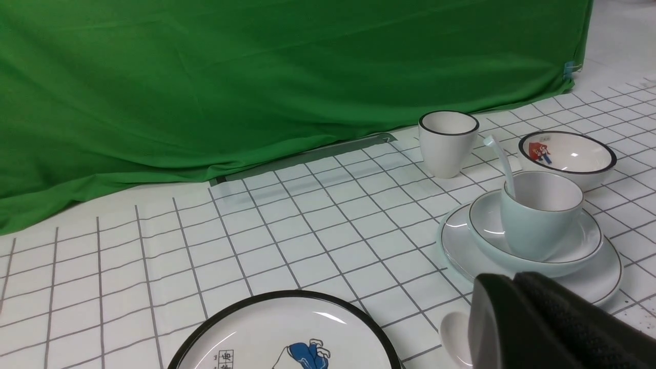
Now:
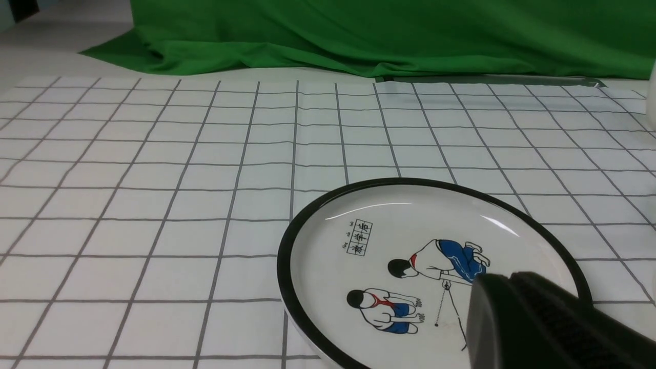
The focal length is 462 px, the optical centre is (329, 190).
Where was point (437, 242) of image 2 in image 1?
[288, 348]
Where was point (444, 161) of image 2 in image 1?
[282, 258]
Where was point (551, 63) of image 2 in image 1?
[350, 130]
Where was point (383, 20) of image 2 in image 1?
[201, 130]
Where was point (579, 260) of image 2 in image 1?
[392, 324]
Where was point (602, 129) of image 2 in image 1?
[396, 186]
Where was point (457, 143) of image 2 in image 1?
[291, 235]
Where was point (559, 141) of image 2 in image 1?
[367, 208]
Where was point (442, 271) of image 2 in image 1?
out of view
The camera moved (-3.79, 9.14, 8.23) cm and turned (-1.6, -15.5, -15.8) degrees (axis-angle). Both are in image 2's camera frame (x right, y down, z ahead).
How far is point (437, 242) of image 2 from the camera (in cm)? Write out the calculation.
Same point in image 1: (288, 348)
Lens distortion: small
Corrected for the turn = (288, 348) rotated by (1.6, 15.5, 15.8) degrees = (372, 334)
Disparity in y = 334 - 242 = 92 px
Pixels from centre = 334 - 190 = 144 px
Depth = (focal length * move down - pixels from centre * move ahead) / disparity = (462 * 9.14 - 144 * 8.23) / 92 = (4222.68 - 1185.12) / 92 = 3037.56 / 92 = 33.0 cm
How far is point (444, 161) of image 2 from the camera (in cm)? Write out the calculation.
Same point in image 1: (282, 258)
Lens distortion: small
Corrected for the turn = (282, 258) rotated by (1.6, 15.5, 15.8) degrees = (391, 247)
Disparity in y = 247 - 161 = 86 px
Pixels from centre = 247 - 190 = 57 px
Depth = (focal length * move down - pixels from centre * move ahead) / disparity = (462 * 9.14 - 57 * 8.23) / 86 = (4222.68 - 469.11) / 86 = 3753.57 / 86 = 43.6 cm
